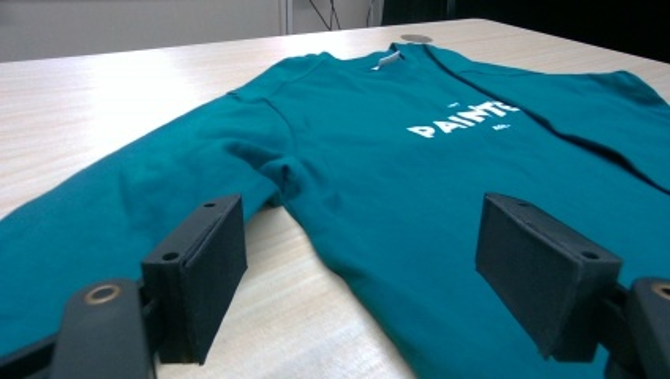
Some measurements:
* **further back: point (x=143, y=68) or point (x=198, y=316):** Point (x=143, y=68)
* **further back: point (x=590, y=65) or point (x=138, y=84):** Point (x=590, y=65)
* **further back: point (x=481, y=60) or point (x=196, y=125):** Point (x=481, y=60)
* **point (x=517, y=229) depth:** 3.3 inches
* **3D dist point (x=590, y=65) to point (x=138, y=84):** 21.5 inches
